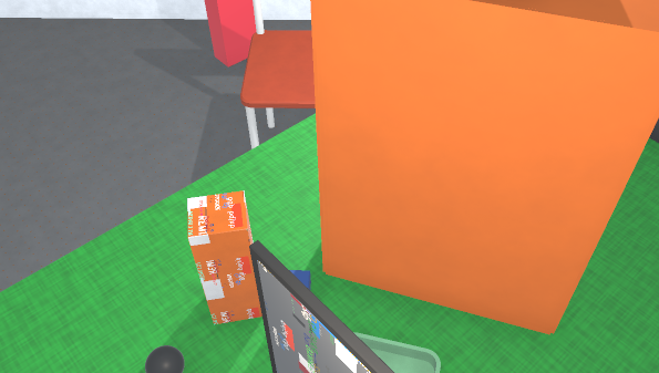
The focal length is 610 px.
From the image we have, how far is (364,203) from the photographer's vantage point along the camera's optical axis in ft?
2.71

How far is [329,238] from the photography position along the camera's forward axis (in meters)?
0.91

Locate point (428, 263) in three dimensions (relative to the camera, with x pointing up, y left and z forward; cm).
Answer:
(-11.1, -14.2, 87.5)

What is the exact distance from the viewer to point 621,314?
920 millimetres

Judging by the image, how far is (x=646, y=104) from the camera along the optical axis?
0.58 m

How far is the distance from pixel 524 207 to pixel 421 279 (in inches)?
9.08

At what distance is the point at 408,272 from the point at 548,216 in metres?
0.25

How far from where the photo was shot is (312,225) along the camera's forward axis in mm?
1051

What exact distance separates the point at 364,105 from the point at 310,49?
5.012 ft

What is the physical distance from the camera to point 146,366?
841 mm

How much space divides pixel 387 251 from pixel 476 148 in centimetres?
25.3

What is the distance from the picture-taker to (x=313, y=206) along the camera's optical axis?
1.08 m

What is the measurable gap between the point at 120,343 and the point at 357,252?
0.37 meters

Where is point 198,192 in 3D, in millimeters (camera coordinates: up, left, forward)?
(-10, 233, 1109)

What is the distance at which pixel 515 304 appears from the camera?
87.6 centimetres

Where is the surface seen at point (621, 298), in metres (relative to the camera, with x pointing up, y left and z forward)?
(-0.174, -0.455, 0.939)

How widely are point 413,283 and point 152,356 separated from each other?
383 mm

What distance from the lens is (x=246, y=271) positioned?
84.4cm
